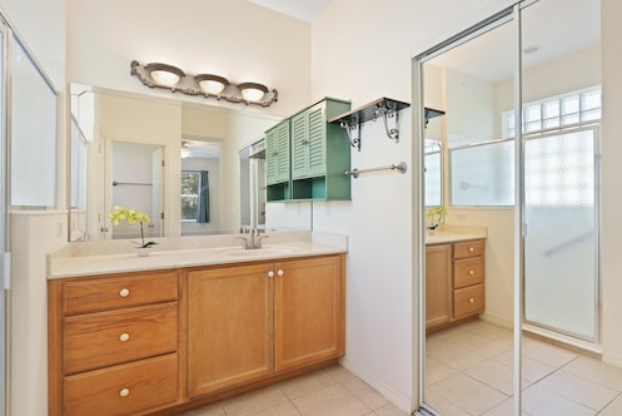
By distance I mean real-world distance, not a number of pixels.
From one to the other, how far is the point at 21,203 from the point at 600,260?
2.40m

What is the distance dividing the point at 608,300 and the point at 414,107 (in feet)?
4.26

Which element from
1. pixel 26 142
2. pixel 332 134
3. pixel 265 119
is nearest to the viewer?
pixel 26 142

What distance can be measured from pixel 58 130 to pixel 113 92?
0.44m

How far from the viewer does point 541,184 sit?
134cm

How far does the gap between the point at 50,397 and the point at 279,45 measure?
2756mm

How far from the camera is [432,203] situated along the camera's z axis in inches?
71.5

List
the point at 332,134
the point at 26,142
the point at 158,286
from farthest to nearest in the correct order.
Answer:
the point at 332,134
the point at 158,286
the point at 26,142

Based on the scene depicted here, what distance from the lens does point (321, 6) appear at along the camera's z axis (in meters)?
2.69

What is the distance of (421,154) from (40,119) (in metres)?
2.01

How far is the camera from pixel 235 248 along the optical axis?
8.51 ft

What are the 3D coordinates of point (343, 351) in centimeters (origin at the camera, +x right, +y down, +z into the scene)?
(26, 106, 240)

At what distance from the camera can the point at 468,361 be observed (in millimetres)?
1723

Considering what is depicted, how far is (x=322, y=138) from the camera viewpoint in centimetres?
233

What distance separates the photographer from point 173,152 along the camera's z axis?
2450mm

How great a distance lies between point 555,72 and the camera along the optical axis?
1285 mm

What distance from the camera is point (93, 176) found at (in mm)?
2217

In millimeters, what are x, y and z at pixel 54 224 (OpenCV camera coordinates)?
(-1307, 84, 1794)

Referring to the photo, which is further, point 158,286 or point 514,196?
point 158,286

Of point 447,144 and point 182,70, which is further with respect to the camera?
point 182,70

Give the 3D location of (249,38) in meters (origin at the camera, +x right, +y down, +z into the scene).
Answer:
(-0.49, -1.41, 2.70)

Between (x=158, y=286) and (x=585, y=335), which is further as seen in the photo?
(x=158, y=286)

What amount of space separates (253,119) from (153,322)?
1.69m
